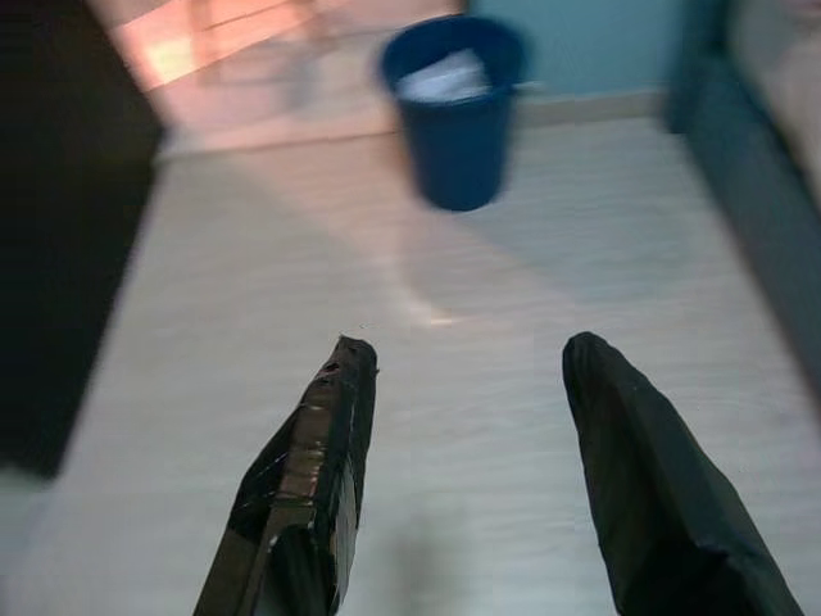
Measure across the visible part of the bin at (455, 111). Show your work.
Physical size ≈ 21.3 cm
Endpoints: (393, 99), (510, 122)
Size in the image = √((510 − 393)² + (122 − 99)²) = 119 px
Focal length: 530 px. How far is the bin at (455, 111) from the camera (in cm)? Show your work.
Depth = focal length × physical size ÷ size in the image = 530 × 21.3 ÷ 119 = 94.9 cm
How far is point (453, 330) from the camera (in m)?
0.942
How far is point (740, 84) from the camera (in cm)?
89.5
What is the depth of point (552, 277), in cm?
97.8
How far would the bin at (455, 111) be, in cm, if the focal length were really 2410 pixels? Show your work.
Depth = focal length × physical size ÷ size in the image = 2410 × 21.3 ÷ 119 = 431.4 cm
